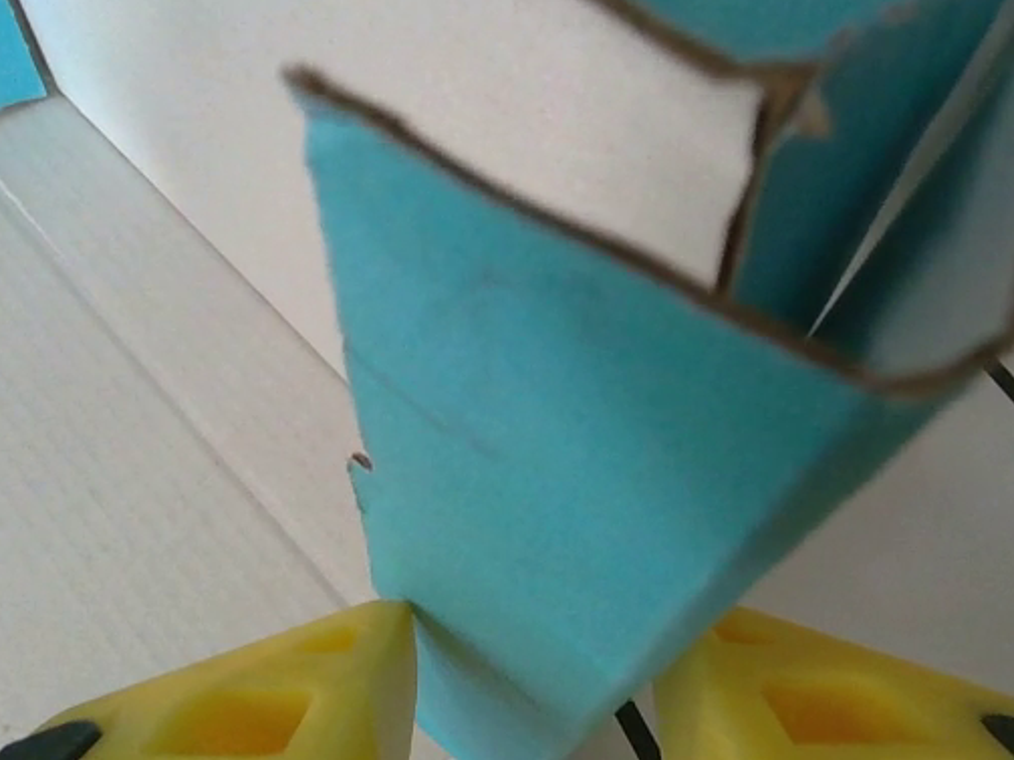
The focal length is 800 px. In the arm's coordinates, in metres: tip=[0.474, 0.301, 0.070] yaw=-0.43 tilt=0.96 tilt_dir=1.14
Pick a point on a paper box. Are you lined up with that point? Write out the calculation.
Paper box: pixel (821, 45)
Where the gripper would land if lowered straight down: (531, 639)
Error right in the image ≈ 0.013 m
Error up in the image ≈ 0.013 m
Image right, in the arm's axes = (cos(yaw), sin(yaw)) = (cos(-0.43), sin(-0.43)) = (0.909, -0.417)
Image up, in the arm's axes = (-sin(yaw), cos(yaw)) = (0.417, 0.909)
Move = error right × image right + error up × image up = 0.013 × (0.909, -0.417) + 0.013 × (0.417, 0.909) = (0.017, 0.006) m
New position = tip + move = (0.474, 0.301) + (0.017, 0.006) = (0.491, 0.307) m
Length of the move = √(0.017² + 0.006²) = 0.018 m
Lined up (within 0.02 m)? 0.018 < 0.02, so yes
